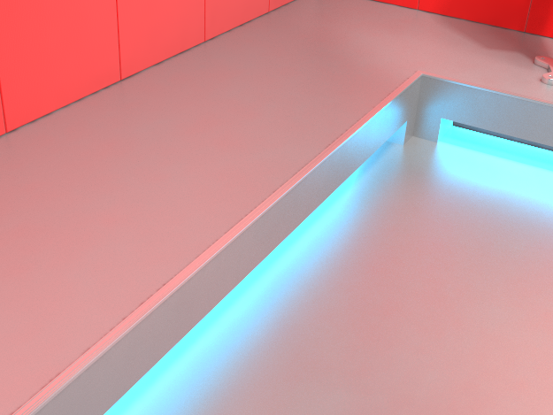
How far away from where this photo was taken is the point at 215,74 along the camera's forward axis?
8.94ft

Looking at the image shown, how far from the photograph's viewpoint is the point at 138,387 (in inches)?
68.8

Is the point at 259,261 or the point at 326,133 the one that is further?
the point at 326,133

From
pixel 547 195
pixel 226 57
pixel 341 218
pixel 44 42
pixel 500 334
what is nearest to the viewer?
pixel 500 334

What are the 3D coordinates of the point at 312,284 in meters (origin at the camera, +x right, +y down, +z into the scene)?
(0.10, 0.21, 2.11)

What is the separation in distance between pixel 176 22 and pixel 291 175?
98 centimetres

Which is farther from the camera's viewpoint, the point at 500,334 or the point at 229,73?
the point at 229,73

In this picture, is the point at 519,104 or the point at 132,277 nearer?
the point at 132,277

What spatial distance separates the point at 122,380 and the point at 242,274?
466 millimetres

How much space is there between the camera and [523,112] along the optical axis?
2.73 metres

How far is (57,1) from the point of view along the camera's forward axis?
2265mm

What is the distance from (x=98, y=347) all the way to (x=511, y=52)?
2.28 metres

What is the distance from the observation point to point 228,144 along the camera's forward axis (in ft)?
7.40

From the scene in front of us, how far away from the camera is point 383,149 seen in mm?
2869

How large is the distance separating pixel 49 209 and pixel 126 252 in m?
0.27

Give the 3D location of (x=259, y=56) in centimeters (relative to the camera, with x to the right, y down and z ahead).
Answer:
(-6, -56, 291)

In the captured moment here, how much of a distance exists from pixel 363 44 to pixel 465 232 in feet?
3.43

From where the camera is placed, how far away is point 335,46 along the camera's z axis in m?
3.06

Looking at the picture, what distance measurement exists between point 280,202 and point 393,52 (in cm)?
127

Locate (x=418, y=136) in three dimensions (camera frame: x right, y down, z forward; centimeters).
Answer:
(54, -27, 297)

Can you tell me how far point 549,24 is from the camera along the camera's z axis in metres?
3.32

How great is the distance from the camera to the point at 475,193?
103 inches

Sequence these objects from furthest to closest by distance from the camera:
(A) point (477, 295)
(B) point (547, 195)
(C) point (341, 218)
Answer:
(B) point (547, 195)
(C) point (341, 218)
(A) point (477, 295)
